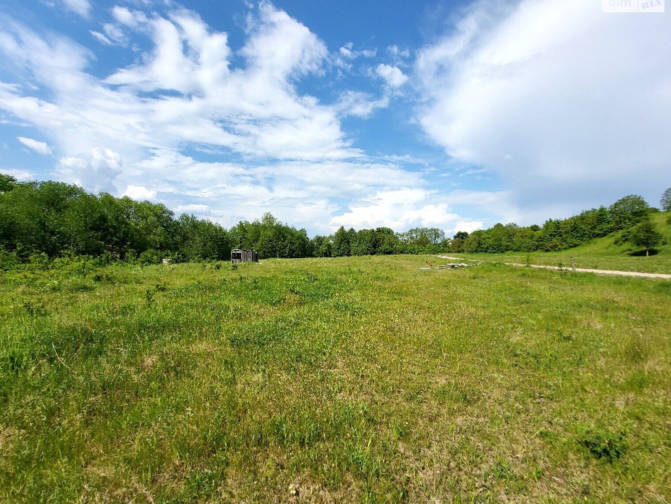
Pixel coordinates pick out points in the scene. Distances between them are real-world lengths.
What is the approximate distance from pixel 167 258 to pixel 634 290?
4847 centimetres

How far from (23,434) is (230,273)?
17789mm

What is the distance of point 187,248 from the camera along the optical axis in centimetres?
6794

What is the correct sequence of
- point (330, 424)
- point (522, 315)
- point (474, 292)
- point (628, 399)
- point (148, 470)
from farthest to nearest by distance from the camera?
point (474, 292) → point (522, 315) → point (628, 399) → point (330, 424) → point (148, 470)

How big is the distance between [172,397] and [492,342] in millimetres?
9679

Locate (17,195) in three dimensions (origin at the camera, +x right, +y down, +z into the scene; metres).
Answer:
(-48.20, -8.47, 39.85)

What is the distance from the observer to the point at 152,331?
28.5 ft

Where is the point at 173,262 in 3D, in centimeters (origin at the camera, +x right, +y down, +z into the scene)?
(-2145, 146, 3499)

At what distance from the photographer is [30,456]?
404 cm

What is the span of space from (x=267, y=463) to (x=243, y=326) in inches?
238

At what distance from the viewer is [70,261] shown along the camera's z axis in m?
20.8

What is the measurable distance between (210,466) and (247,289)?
455 inches

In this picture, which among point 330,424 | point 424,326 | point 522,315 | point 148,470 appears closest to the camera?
point 148,470

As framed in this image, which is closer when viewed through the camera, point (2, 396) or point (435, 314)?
point (2, 396)

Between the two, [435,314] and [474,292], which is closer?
[435,314]

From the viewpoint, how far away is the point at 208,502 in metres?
3.60

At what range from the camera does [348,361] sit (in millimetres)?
7636

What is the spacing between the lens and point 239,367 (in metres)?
6.99

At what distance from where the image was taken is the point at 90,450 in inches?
168

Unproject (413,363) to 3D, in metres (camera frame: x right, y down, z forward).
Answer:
(2.22, 3.21, 7.64)

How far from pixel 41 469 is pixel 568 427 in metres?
8.96

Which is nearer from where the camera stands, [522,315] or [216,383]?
[216,383]

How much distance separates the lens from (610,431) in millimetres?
5026
